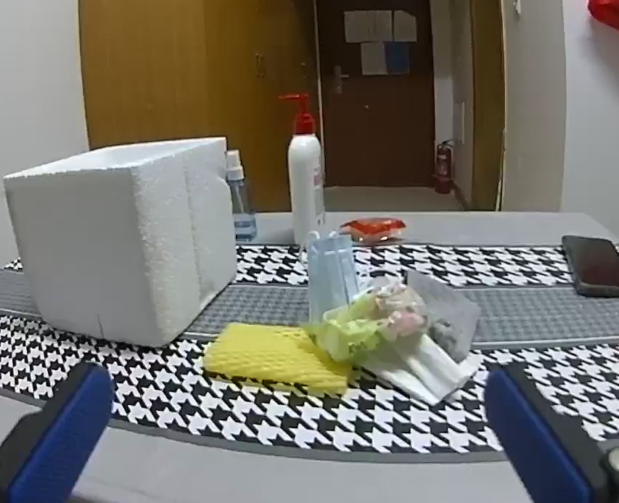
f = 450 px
I need to know: is the spot at pixel <273, 418> nearer the camera than the spot at pixel <535, 89> is?
A) Yes
B) No
Answer: A
What distance is the spot at pixel <464, 130> from the camera at?
A) 3.2 metres
B) 0.7 metres
C) 1.5 metres
D) 6.7 metres
Answer: A
How far does the camera sit from the spot at pixel <406, 221>?
A) 0.7 metres
B) 0.4 metres
Answer: A
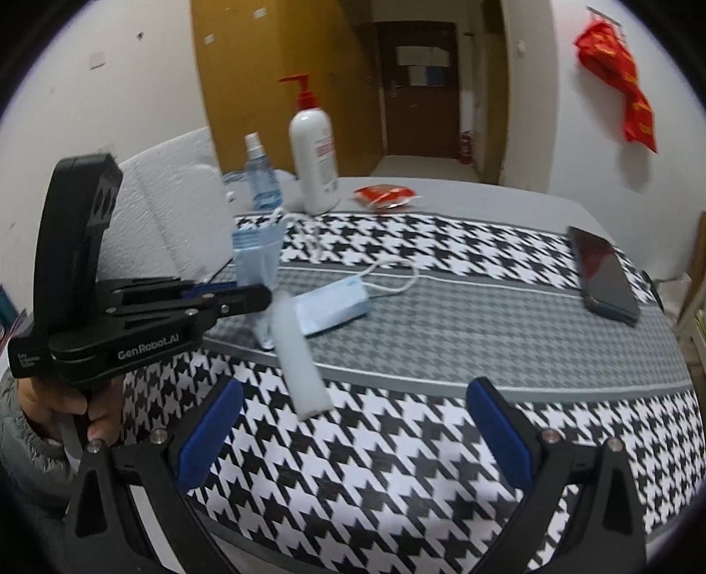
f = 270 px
I need to know: is the spot at pixel <206, 315> nearer the camera than the spot at pixel <301, 407> is?
A) No
B) Yes
Answer: B
What distance is the spot at pixel <389, 82> from the camera at?
A) 2.7 metres
B) 5.2 metres
Answer: A
How far does the camera sit from the spot at pixel <285, 117>?
A) 1.8 metres
B) 0.7 metres
C) 1.2 metres
Answer: C
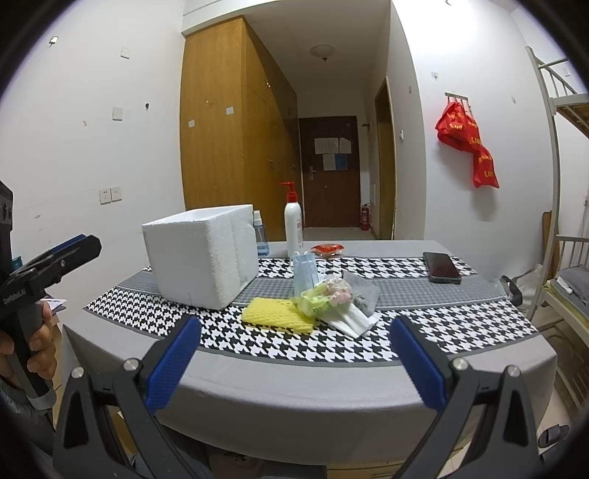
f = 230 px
I need to know: is the spot at pixel <152, 140> nearer the camera than the spot at pixel <266, 406> is?
A) Yes
B) No
Answer: B
What distance is the spot at pixel <211, 124> from the camera at?
A) 0.7 metres
B) 1.5 metres
Answer: B
How far does the camera sit from the spot at pixel <328, 149>?
A) 0.6 metres
B) 2.0 metres
C) 1.0 metres
D) 3.7 metres
Answer: D
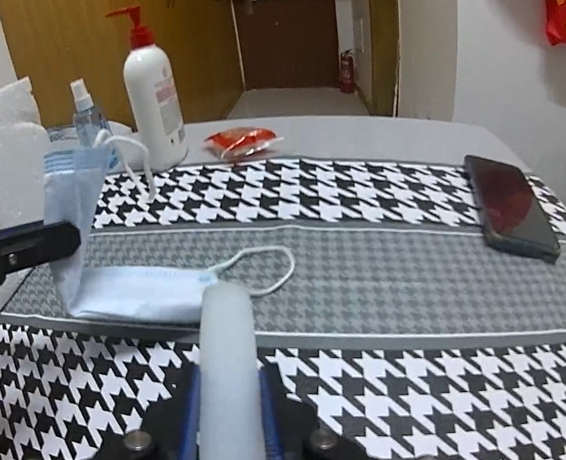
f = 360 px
I need to know: is the spot at pixel <210, 212> nearer the camera than the spot at pixel <405, 434> is?
A) No
B) Yes
Answer: A
What distance is the spot at pixel <419, 348> from the camera at?
A) 0.1 metres
B) 0.2 metres
Answer: B
How far does the camera sit from the spot at pixel <411, 30>?
A) 1.5 metres
B) 0.8 metres
Answer: A
